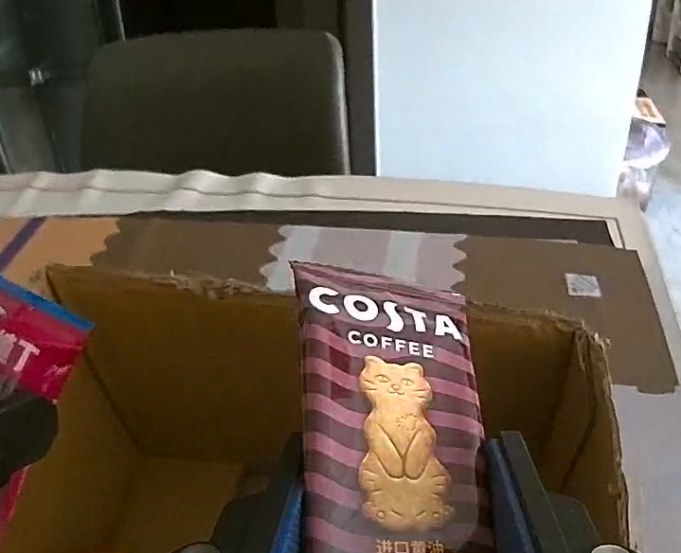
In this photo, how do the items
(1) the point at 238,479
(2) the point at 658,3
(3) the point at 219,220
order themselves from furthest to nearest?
(2) the point at 658,3 > (3) the point at 219,220 > (1) the point at 238,479

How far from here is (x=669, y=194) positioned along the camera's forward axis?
1.866 meters

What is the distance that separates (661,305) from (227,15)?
3.282 metres

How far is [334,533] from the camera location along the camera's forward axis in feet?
0.308

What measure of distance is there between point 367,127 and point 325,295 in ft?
4.232

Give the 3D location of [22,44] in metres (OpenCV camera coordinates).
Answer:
(-1.036, -0.736, 1.569)

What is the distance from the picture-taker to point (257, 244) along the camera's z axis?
0.506m

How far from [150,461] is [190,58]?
52.7 centimetres

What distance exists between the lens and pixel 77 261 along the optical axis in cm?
50.8

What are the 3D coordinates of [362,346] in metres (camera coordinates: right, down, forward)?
(0.005, 0.015, 0.123)

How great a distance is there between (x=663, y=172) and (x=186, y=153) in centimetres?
194.6

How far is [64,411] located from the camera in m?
0.257

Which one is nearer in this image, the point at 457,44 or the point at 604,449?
the point at 604,449

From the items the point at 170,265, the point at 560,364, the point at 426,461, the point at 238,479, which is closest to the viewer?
the point at 426,461

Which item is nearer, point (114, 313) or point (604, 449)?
point (604, 449)

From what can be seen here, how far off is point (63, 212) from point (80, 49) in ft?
4.053

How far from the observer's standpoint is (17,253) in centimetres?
52.9

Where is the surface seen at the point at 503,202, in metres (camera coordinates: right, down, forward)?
(0.152, -0.071, 0.533)

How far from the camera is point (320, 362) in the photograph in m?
0.117

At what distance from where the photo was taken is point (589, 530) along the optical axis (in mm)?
79

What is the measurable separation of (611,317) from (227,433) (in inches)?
11.42

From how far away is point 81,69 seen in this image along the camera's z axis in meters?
1.577

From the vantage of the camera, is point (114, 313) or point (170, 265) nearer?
point (114, 313)
